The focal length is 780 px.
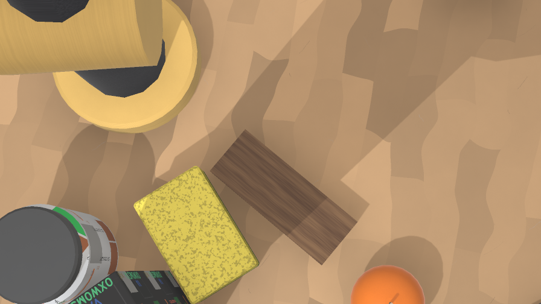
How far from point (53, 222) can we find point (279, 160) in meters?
0.207

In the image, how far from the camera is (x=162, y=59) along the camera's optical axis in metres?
0.706

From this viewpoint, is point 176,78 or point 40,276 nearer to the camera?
point 40,276

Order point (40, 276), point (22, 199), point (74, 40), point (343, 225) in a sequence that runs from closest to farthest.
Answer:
point (74, 40) < point (40, 276) < point (343, 225) < point (22, 199)

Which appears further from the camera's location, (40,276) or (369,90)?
(369,90)

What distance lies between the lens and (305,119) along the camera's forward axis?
73.8 cm

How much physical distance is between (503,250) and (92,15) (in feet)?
1.377

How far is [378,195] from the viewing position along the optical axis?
0.723m

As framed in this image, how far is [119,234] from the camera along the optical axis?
2.403 feet

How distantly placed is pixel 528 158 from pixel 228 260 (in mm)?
290

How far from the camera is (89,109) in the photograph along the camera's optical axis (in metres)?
0.716

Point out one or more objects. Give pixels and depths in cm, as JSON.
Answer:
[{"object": "jar", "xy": [53, 254], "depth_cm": 61.3}, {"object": "sponge", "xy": [196, 234], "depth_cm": 69.0}, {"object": "block", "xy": [284, 196], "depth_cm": 70.3}]

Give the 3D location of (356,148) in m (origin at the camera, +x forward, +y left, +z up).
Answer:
(0.731, -0.080, 0.003)

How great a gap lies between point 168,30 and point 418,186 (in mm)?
272

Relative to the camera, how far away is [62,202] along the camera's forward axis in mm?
740

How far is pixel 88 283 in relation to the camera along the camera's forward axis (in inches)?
25.62

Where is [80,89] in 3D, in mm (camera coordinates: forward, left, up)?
(719, 175, 58)

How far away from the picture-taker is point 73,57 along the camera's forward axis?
0.549 metres
